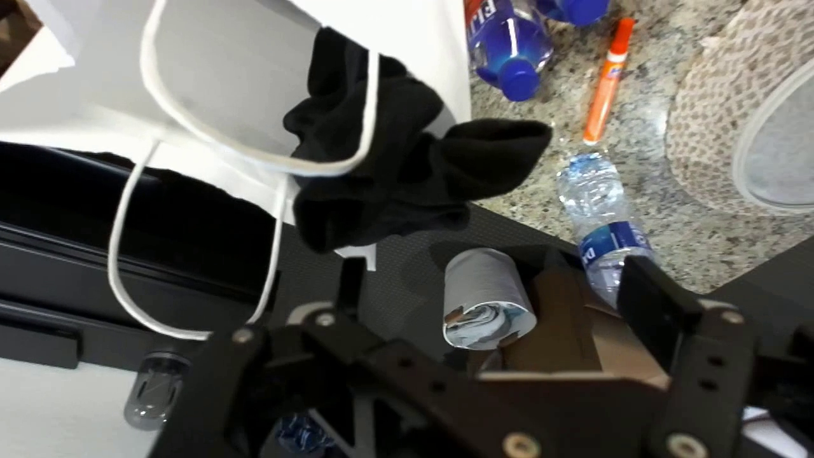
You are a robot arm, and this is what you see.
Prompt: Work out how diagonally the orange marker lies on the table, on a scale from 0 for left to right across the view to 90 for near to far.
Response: 87°

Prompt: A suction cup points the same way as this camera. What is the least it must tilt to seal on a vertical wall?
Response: 41°

